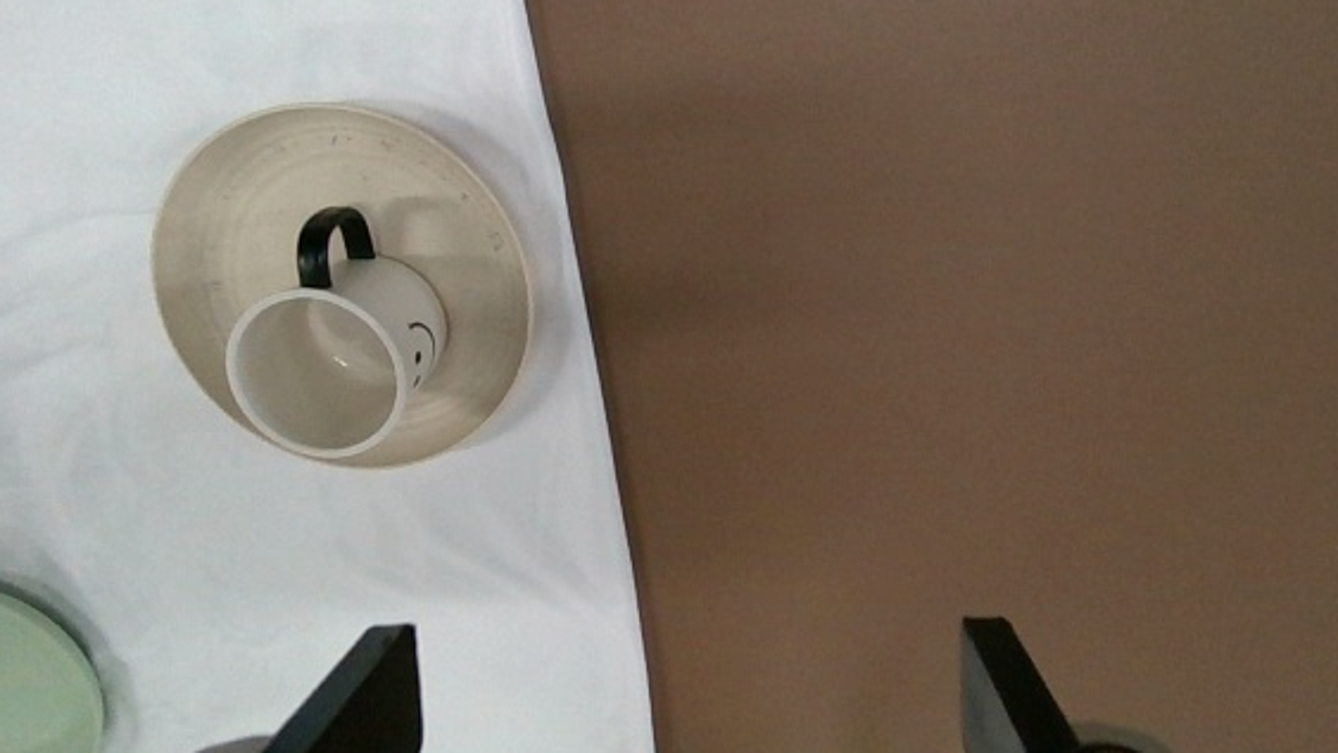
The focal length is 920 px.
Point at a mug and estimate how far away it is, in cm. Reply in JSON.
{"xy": [326, 359], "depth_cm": 57.8}
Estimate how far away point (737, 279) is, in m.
0.563
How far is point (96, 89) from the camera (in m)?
0.534
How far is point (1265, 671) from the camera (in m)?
0.642
